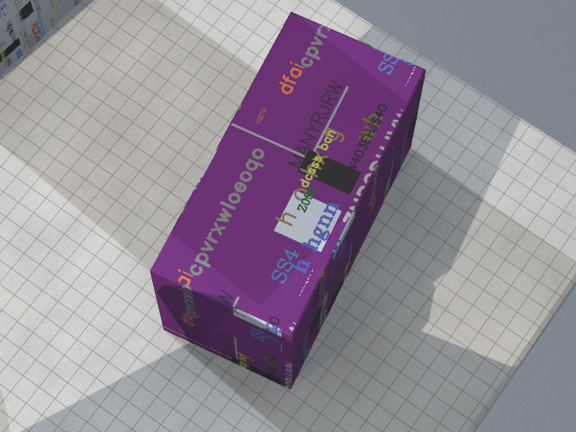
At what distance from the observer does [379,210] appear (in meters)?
0.677

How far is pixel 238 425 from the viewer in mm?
645

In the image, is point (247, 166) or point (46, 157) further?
point (46, 157)

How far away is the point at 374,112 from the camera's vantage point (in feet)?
2.004

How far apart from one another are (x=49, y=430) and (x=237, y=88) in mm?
173

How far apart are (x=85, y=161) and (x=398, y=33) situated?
3.561 ft

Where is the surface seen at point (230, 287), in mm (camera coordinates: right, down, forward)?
(-21, 27, 585)

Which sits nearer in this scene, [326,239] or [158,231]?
[326,239]

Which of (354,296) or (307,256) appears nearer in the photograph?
(307,256)

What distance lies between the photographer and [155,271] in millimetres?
587

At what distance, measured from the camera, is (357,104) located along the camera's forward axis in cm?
61.2

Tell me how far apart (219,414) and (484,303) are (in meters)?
0.122

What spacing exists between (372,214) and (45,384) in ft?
0.504

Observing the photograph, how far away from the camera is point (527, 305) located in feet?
2.179

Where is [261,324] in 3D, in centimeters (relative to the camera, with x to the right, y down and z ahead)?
(-1.0, 4.0, 58.3)

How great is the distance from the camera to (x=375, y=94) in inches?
24.16

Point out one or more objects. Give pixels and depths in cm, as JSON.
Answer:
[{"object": "box", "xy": [288, 199], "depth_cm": 59.8}]

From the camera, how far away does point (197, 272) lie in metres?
0.587
